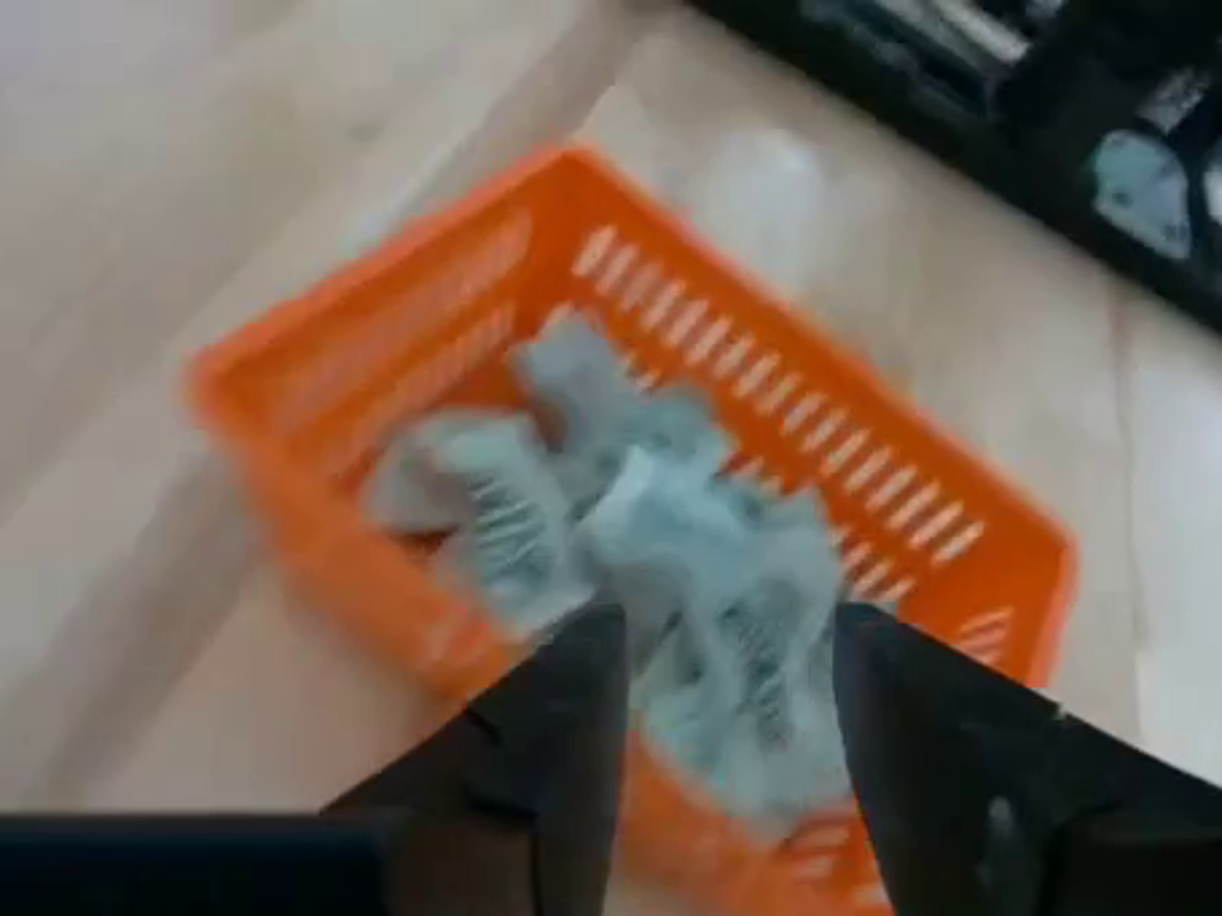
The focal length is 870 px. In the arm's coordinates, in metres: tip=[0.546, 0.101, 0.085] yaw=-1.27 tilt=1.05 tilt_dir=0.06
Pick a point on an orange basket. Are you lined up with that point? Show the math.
Orange basket: pixel (380, 350)
Where the gripper would land if lowered straight down: (536, 820)
Error right in the image ≈ -0.050 m
Error up in the image ≈ 0.070 m
Image right, in the arm's axes = (cos(yaw), sin(yaw)) = (cos(-1.27), sin(-1.27)) = (0.296, -0.955)
Image up, in the arm's axes = (-sin(yaw), cos(yaw)) = (0.955, 0.296)
Move = error right × image right + error up × image up = -0.050 × (0.296, -0.955) + 0.070 × (0.955, 0.296) = (0.052, 0.068) m
New position = tip + move = (0.546, 0.101) + (0.052, 0.068) = (0.598, 0.169) m
Distance to move = √(0.052² + 0.068²) = 0.086 m
Lined up (within 0.02 m)? 0.086 ≥ 0.02, so no
